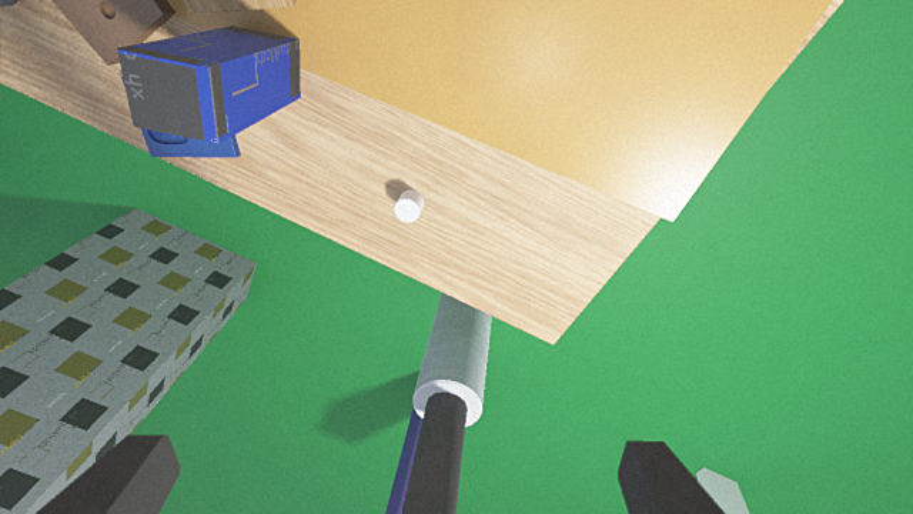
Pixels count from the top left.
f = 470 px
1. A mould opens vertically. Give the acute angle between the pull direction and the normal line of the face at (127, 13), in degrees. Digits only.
0
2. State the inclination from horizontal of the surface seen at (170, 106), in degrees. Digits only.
0
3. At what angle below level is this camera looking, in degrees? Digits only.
58
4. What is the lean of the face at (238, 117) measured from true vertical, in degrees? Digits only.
0
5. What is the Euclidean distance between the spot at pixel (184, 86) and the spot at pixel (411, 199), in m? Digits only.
0.21
